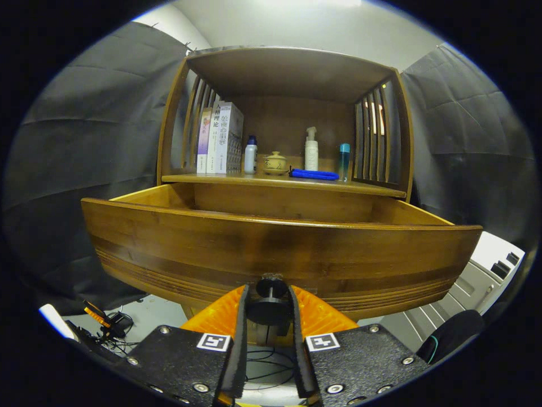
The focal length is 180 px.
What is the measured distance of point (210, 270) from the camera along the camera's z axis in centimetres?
15.5

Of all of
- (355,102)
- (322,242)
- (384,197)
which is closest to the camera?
(322,242)

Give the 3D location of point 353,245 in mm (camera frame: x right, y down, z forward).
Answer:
(69, 39, 140)

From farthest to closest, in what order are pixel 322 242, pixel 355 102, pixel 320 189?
pixel 355 102, pixel 320 189, pixel 322 242

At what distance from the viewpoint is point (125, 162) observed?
702 millimetres

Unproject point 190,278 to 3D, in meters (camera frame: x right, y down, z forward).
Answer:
(-0.081, 0.086, 0.160)

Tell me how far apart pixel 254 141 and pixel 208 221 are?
46.7 centimetres

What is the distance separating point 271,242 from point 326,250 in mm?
46

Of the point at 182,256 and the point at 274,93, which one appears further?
the point at 274,93

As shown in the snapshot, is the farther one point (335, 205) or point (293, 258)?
point (335, 205)

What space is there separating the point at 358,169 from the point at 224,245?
2.006 ft

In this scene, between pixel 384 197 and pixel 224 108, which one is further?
pixel 224 108

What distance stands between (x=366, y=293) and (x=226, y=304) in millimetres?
139

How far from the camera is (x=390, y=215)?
336 millimetres

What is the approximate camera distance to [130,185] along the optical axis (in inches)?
29.26

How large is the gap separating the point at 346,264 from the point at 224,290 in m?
0.118

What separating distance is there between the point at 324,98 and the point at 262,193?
0.507 metres

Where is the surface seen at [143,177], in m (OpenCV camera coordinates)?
(-0.679, -0.169, 0.807)

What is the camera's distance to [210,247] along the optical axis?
0.150m

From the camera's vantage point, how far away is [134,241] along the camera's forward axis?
0.519 ft

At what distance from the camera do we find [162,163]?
0.345 meters

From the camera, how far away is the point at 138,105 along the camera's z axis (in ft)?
2.225

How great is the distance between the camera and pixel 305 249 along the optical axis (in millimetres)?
144
